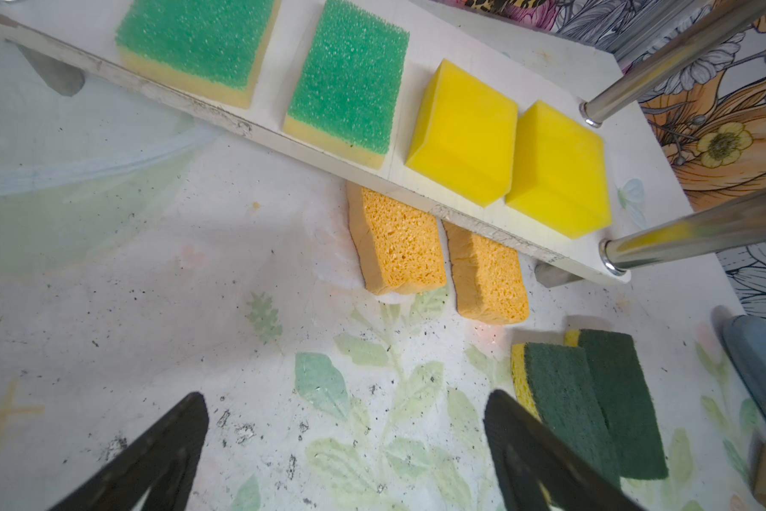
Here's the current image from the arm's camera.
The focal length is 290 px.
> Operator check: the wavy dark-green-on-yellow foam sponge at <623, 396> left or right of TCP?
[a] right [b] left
a
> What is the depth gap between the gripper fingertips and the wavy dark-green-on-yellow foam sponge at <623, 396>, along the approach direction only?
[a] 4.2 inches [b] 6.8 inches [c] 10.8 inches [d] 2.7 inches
a
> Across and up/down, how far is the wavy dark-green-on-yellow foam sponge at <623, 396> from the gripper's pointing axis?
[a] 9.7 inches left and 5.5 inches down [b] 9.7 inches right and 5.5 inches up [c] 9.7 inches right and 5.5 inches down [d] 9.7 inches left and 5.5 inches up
c
